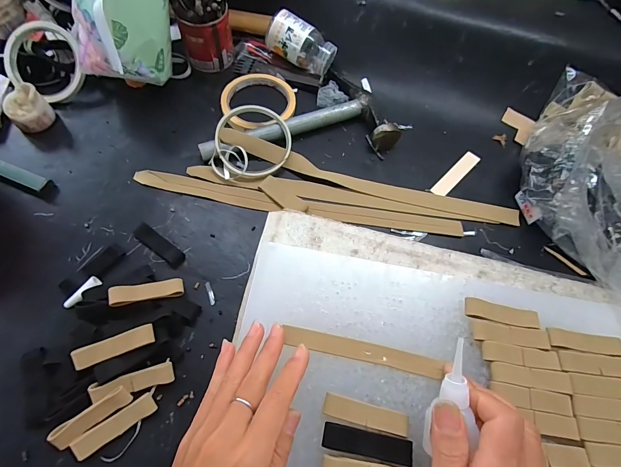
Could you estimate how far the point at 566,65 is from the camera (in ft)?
1.389

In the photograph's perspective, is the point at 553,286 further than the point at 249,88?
No

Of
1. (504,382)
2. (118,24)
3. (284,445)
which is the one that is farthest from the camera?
(118,24)

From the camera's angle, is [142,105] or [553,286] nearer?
[553,286]

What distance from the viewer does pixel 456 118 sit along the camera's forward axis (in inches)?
17.43

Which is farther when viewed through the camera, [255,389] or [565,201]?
[565,201]

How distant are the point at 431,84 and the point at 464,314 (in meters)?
0.314

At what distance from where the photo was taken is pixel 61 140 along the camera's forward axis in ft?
1.284

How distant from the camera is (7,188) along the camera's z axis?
0.344 m

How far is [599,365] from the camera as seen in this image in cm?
27.3

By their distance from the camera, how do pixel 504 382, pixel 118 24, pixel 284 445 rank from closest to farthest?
pixel 284 445 → pixel 504 382 → pixel 118 24

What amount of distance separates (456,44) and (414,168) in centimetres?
17.6

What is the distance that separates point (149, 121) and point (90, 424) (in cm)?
32.7

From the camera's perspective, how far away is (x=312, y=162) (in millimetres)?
396

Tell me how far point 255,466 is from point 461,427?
0.123m

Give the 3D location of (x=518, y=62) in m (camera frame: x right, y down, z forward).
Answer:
(0.265, -0.218, 0.430)

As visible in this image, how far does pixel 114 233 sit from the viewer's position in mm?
339

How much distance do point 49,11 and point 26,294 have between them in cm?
37.2

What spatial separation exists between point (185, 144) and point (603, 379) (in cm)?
45.4

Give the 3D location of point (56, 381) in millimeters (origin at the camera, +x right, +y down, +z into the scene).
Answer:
(-210, 122, 271)

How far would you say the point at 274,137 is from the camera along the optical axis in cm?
39.0

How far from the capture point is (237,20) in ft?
1.402

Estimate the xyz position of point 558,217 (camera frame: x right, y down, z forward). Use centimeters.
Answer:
(24.5, -1.6, 33.8)
